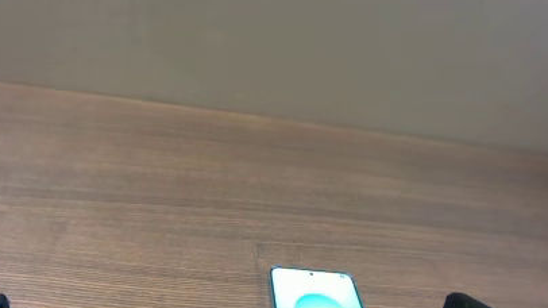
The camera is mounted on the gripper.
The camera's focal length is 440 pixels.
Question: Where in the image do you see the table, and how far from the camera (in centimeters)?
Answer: (161,215), 39 cm

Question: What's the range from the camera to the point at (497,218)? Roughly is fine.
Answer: approx. 52 cm

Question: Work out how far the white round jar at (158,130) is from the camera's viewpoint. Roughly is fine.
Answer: I can't tell, because I don't see any white round jar.

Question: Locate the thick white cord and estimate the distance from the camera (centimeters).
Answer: I don't see the thick white cord anywhere in the frame.

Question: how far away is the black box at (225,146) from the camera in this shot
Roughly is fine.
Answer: I'd need a view that shows the black box, and this one doesn't.

